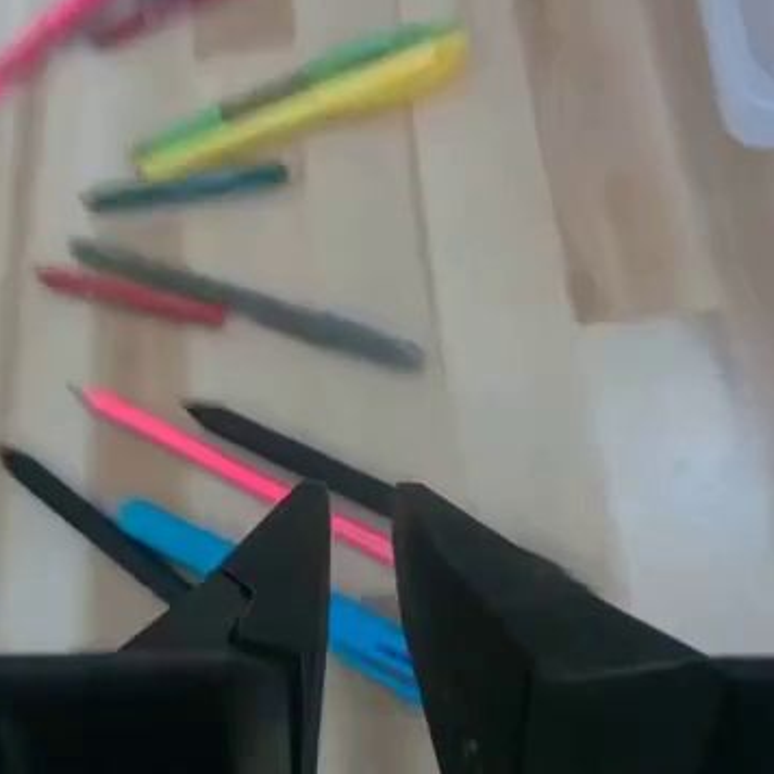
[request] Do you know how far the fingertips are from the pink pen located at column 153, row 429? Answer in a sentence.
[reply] The distance from the fingertips to the pink pen located at column 153, row 429 is 16.2 cm.
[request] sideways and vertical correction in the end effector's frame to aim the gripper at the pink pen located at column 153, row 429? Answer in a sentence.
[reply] To center the pink pen located at column 153, row 429 on the tool axis, the gripper moves 6.2 cm left and 5.0 cm down.
